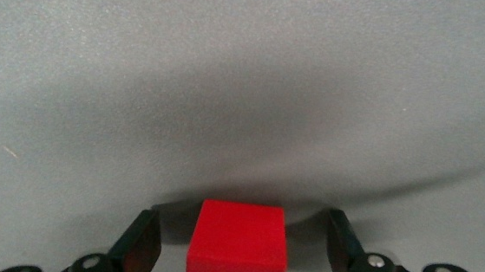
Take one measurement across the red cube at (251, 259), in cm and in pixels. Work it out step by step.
True size: about 3.4 cm
Edge pixels: (188, 256), (286, 262)
Size in pixels = sqrt((286 - 188)^2 + (262 - 256)^2) = 98 px
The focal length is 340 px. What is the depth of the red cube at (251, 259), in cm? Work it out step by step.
Depth = focal length * true size / size in pixels = 340 * 3.4 / 98 = 11.8 cm
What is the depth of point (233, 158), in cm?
13.8
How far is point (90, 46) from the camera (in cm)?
12.7
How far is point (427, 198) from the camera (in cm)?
14.2
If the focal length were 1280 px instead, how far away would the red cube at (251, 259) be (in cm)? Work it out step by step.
Depth = focal length * true size / size in pixels = 1280 * 3.4 / 98 = 44.4 cm
